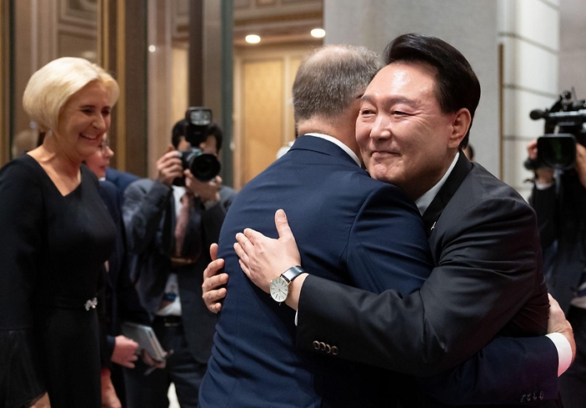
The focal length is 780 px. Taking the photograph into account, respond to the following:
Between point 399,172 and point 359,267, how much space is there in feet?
0.81

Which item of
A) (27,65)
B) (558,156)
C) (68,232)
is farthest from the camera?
(27,65)

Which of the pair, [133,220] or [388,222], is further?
[133,220]

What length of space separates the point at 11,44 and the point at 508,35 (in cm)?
387

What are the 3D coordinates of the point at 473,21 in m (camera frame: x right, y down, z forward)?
(0.87, -0.88, 3.77)

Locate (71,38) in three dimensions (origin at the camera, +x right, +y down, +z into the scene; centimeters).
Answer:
(-121, -90, 423)

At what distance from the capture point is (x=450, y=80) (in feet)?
5.32

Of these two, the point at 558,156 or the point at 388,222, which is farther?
the point at 558,156

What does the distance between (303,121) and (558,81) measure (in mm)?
6148

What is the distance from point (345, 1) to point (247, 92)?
8653 mm

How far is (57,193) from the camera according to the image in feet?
7.40

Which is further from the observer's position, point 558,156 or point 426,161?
point 558,156

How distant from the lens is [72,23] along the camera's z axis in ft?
14.1

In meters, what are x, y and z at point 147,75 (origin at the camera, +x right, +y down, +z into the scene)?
(-0.81, -0.71, 4.33)

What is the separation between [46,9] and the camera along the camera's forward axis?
4126 mm

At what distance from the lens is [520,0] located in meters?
6.27

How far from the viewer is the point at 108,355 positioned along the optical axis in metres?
2.65

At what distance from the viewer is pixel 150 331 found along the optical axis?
290cm

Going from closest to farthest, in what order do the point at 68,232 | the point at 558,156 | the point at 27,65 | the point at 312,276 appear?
the point at 312,276 → the point at 68,232 → the point at 558,156 → the point at 27,65

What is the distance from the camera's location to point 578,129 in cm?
323

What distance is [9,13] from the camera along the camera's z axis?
395 centimetres

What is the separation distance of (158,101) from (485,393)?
28.5ft

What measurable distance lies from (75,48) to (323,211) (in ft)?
10.2
